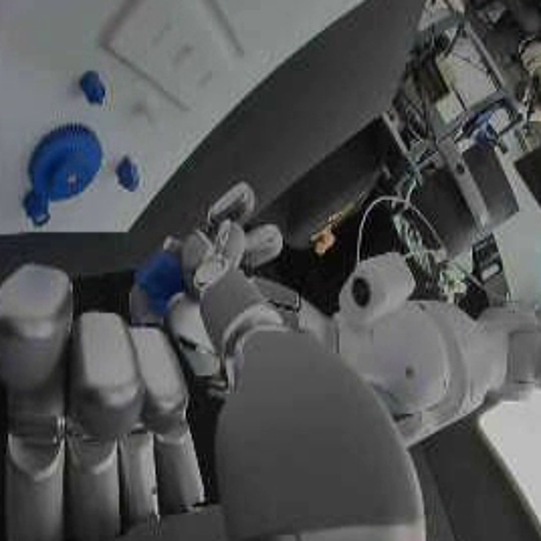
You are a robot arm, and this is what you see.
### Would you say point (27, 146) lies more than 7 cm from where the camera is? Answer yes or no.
Yes

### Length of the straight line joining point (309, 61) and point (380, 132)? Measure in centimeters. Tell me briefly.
About 111.2 cm apart.

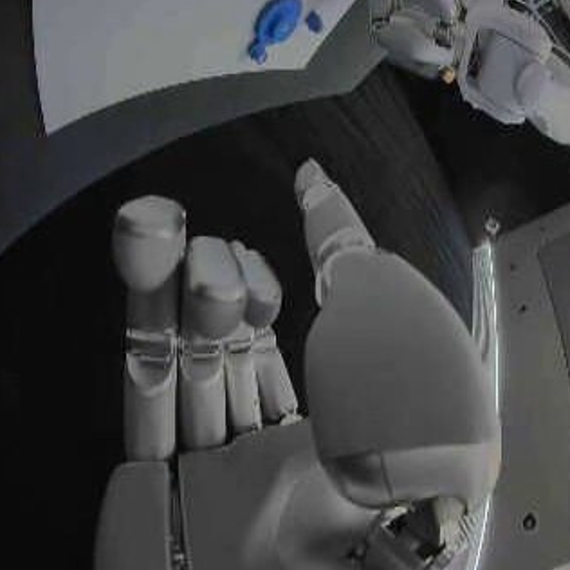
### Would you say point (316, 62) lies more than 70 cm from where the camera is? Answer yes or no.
No

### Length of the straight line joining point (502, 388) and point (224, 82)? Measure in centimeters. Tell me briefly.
About 264.7 cm apart.

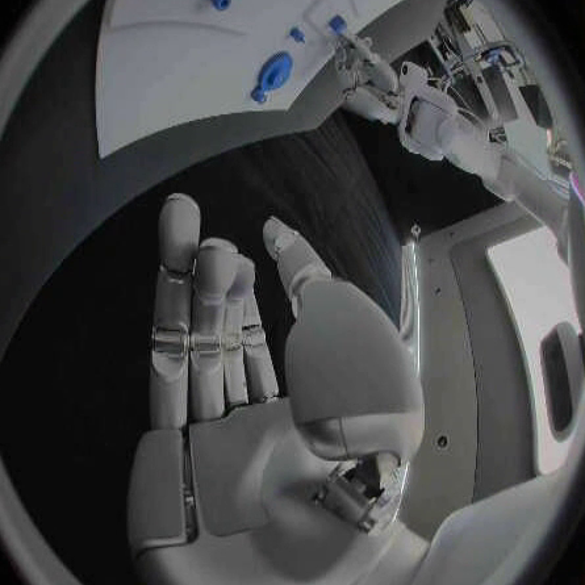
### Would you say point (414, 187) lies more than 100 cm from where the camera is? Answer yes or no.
Yes

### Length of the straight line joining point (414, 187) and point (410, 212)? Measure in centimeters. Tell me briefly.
About 38.4 cm apart.

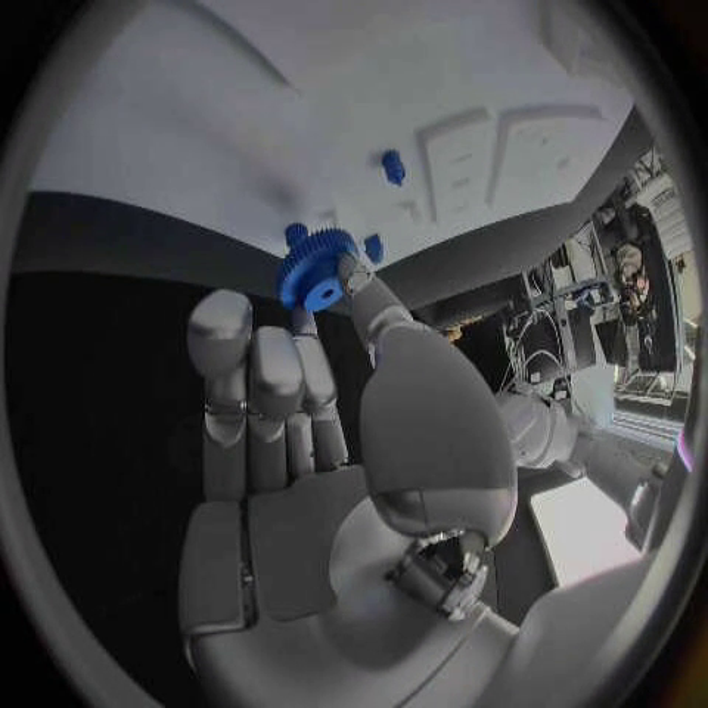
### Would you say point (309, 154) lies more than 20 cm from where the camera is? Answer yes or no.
No

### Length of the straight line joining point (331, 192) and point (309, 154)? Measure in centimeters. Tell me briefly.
About 3.8 cm apart.

